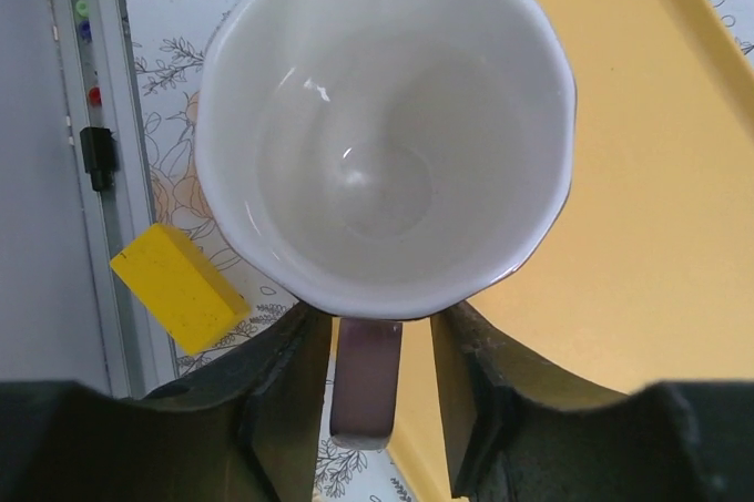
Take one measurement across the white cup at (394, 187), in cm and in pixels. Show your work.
True size: about 7.6 cm
Opposite edges: (212, 45), (507, 275)
Apparent size = sqrt((507 - 212)^2 + (275 - 45)^2) = 374 px
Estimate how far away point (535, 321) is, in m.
0.212
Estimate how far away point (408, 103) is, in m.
0.129
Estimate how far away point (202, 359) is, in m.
0.209
